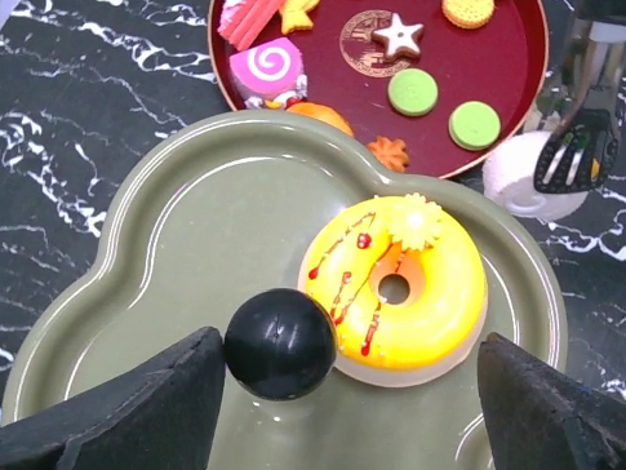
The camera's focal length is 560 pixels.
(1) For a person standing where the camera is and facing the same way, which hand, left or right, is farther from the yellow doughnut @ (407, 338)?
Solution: left
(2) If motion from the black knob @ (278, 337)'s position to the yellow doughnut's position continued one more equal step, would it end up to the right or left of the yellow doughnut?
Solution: right
